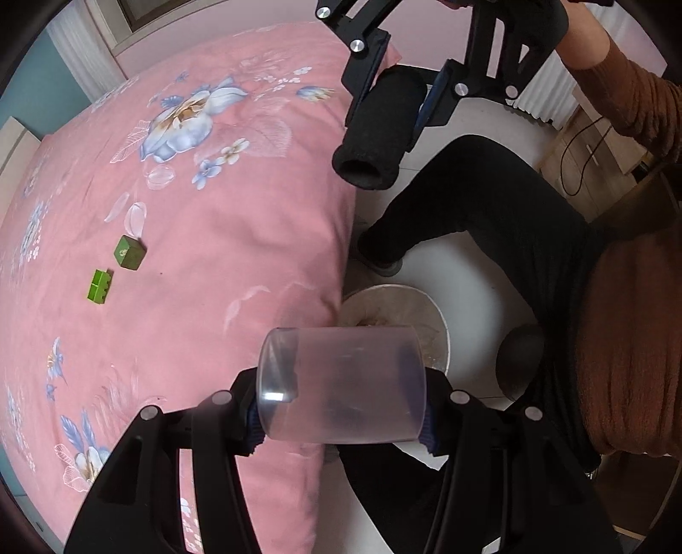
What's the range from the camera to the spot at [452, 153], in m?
Around 0.375 m.

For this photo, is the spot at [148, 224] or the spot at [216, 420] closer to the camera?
The spot at [216, 420].

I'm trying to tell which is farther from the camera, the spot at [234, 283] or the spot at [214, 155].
The spot at [214, 155].

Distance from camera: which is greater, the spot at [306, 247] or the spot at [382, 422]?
The spot at [306, 247].

